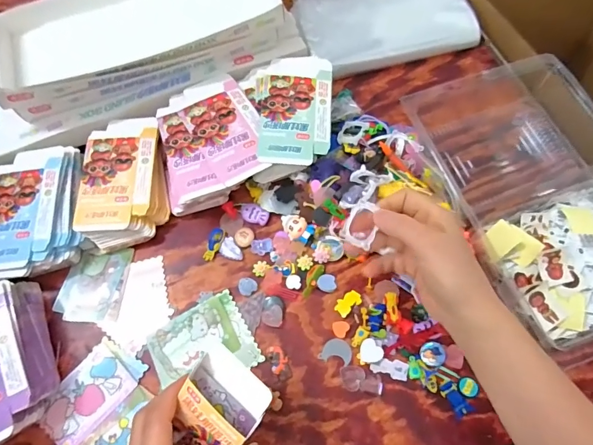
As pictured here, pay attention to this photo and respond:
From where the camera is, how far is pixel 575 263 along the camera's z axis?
0.405m

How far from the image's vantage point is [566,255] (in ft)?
1.320

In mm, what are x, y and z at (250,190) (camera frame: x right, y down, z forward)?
(-57, -40, 493)

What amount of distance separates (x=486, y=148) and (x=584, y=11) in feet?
1.640

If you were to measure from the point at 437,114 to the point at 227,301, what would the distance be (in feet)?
1.179

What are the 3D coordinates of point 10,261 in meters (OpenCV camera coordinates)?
(-0.310, 0.042, 0.429)

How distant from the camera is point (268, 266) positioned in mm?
454

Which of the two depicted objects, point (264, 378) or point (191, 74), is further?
point (191, 74)

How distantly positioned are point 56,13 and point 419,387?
628mm

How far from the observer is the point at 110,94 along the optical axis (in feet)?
1.625

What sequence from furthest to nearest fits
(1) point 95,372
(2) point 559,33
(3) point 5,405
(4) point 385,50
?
(2) point 559,33 > (4) point 385,50 > (1) point 95,372 > (3) point 5,405

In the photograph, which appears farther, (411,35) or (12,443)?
(411,35)

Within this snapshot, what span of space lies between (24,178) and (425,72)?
536 millimetres

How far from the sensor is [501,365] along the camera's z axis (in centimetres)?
29.7

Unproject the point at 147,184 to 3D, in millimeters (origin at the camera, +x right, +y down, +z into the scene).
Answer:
(-173, -45, 463)

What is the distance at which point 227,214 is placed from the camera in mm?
481

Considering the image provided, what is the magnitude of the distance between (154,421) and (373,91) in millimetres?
471

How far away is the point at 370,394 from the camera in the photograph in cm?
40.2

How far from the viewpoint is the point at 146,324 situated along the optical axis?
43.2 centimetres

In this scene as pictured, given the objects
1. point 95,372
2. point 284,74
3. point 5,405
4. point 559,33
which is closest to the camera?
point 5,405

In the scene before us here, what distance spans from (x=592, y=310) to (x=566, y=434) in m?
0.160

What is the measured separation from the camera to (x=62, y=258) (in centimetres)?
44.7

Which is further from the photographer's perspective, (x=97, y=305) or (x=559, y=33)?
(x=559, y=33)
